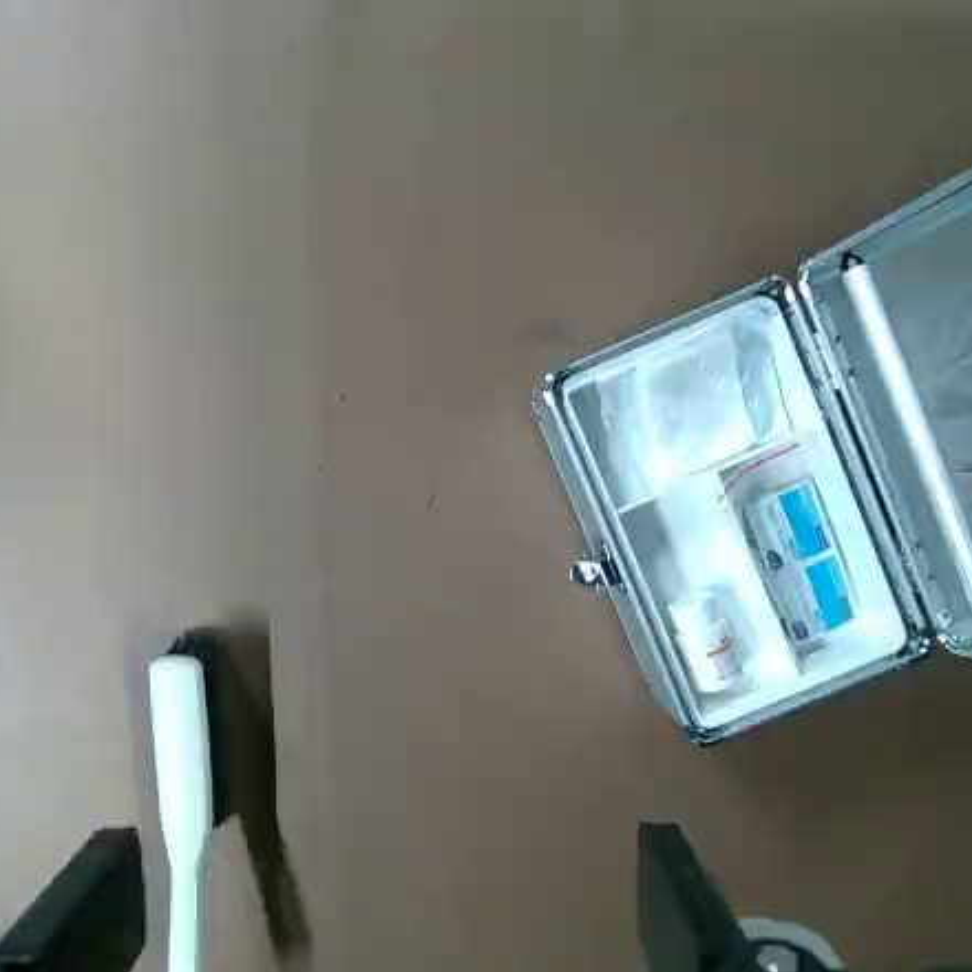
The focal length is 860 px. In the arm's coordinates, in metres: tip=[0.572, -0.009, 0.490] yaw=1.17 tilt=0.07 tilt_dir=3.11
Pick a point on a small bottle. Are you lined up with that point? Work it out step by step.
Small bottle: at (710, 646)
Where the gripper would land: (451, 571)
Gap right in the picture ≈ 0.162 m
Gap up in the picture ≈ -0.037 m
Picture right, in the arm's axes = (cos(yaw), sin(yaw)) = (cos(1.17), sin(1.17)) = (0.390, 0.921)
Picture up, in the arm's axes = (-sin(yaw), cos(yaw)) = (-0.921, 0.390)
Move = gap right × picture right + gap up × picture up = 0.162 × (0.390, 0.921) + (-0.037) × (-0.921, 0.390) = (0.097, 0.135) m
Goal = tip + move = (0.572, -0.009) + (0.097, 0.135) = (0.669, 0.126) m
Distance to move = √(0.097² + 0.135²) = 0.166 m
Lined up (within 0.02 m)? 0.166 ≥ 0.02, so no
